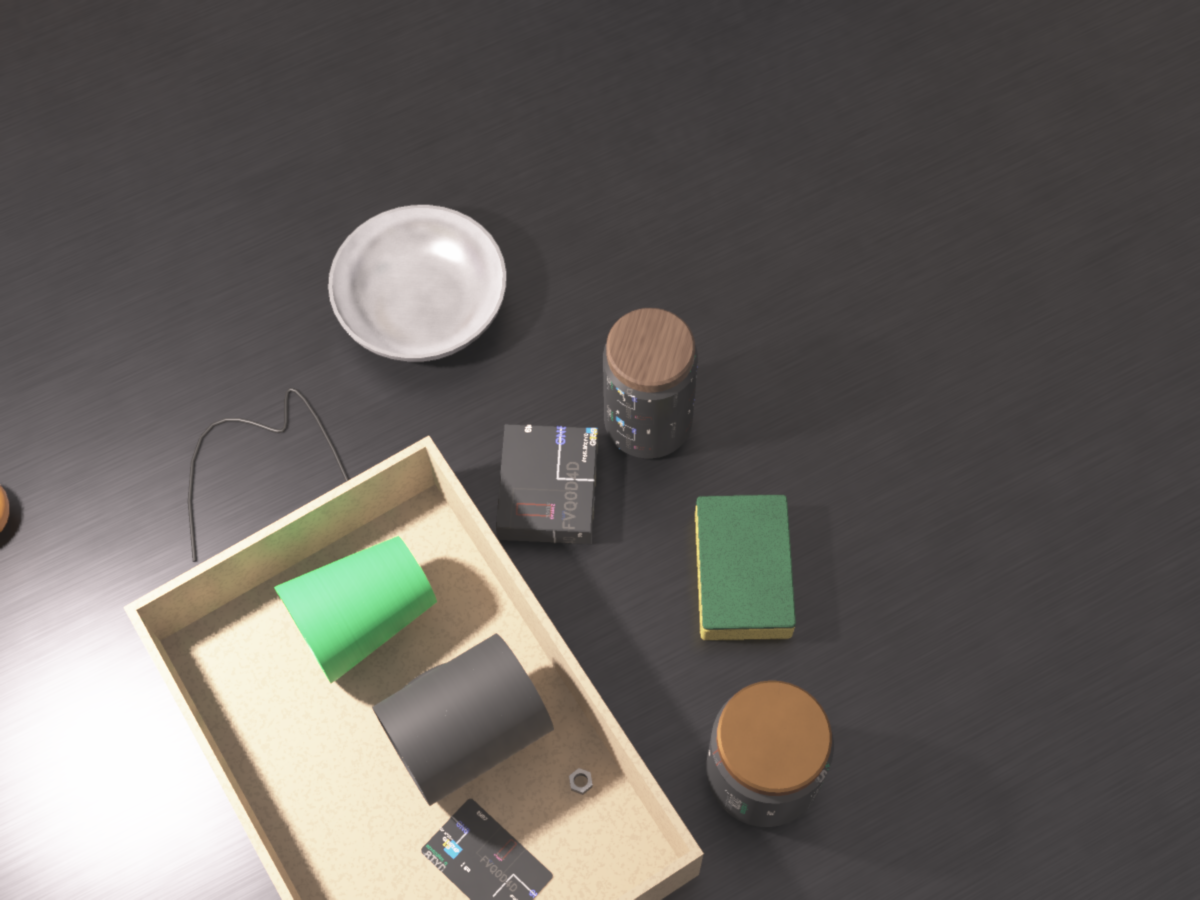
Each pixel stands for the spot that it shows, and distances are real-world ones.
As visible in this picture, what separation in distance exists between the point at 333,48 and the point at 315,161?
126 mm

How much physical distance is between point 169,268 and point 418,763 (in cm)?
52.9

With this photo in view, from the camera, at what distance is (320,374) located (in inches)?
54.85

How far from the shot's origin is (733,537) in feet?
4.244

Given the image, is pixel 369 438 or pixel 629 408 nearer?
pixel 629 408

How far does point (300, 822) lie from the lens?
48.46 inches

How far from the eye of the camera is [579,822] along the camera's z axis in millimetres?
1228

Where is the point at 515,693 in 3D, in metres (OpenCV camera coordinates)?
(-0.060, 0.173, 1.178)

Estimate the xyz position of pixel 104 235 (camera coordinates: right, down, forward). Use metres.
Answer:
(-0.434, -0.188, 1.454)

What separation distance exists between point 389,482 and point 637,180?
0.374 metres

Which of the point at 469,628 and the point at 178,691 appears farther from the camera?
the point at 469,628

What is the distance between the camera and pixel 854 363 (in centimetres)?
139.2

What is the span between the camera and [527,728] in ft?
3.893

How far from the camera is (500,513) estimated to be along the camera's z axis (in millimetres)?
1309

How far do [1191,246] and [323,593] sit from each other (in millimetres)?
798

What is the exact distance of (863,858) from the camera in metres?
1.218
